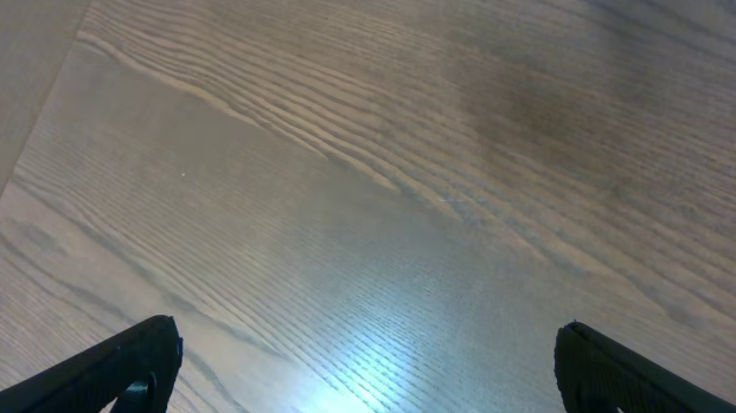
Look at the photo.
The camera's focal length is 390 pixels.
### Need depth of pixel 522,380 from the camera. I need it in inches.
11.7 inches

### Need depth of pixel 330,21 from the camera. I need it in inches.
14.8 inches

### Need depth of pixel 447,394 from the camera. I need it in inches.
12.3 inches

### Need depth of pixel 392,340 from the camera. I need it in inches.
12.9 inches

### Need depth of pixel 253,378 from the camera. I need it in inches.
14.1 inches

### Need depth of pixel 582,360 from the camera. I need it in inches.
3.3 inches

